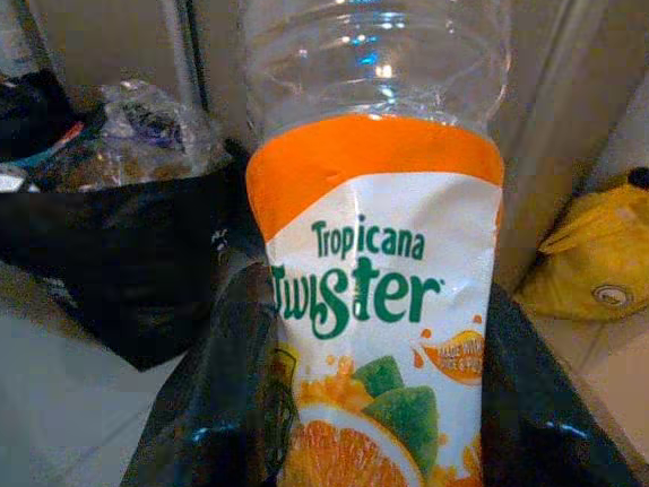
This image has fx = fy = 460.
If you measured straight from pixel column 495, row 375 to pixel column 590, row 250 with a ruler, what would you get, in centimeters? The distance separating pixel column 495, row 375 and pixel column 590, row 250 is roughly 78.2 cm.
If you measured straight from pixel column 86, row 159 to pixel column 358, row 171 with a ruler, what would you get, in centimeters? The distance separating pixel column 86, row 159 and pixel column 358, row 171 is roughly 83.0 cm.
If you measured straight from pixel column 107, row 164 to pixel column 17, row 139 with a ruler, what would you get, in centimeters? The distance separating pixel column 107, row 164 and pixel column 17, row 139 is roughly 35.6 cm.
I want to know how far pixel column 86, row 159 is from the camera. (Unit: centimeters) From the lens, pixel column 86, row 159 is about 77.2 cm away.
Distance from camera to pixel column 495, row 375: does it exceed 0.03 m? yes
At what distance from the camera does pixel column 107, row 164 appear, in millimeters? The z-distance from the camera to pixel column 107, row 164 is 757 mm.
